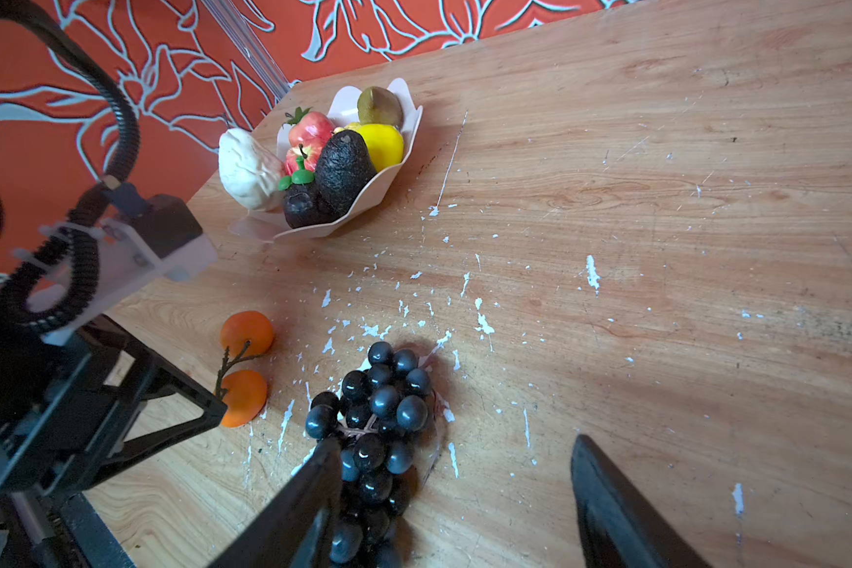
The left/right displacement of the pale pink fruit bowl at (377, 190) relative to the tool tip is 85 millimetres left.
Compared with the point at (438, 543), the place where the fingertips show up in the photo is higher.
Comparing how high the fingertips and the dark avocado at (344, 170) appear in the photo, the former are lower.
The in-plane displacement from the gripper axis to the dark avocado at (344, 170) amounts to 108 millimetres left and 27 millimetres up.
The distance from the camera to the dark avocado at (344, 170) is 303 millimetres.
